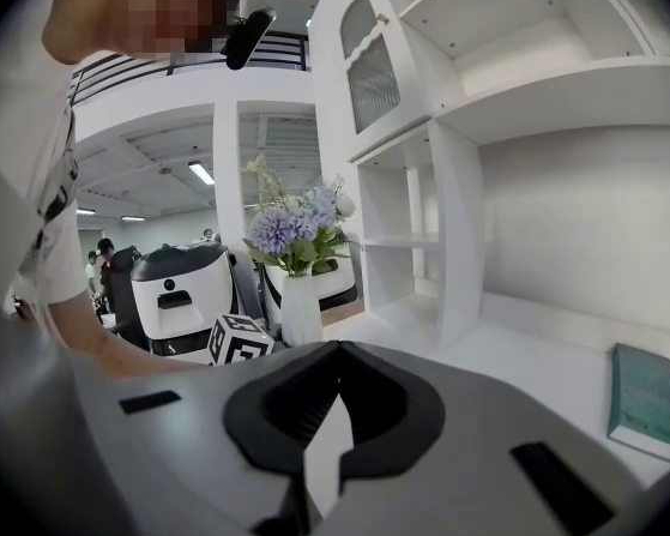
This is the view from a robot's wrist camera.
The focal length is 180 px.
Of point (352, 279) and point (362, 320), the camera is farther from point (352, 279).
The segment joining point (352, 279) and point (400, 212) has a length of 61 centimeters.
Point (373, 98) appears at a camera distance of 34 centimeters.
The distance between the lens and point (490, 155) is 34 centimeters.
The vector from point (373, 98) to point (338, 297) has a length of 95 centimeters.
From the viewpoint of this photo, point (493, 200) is 38 centimeters away.
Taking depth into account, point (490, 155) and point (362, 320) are 62 centimeters apart.
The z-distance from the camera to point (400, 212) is 58 centimeters.
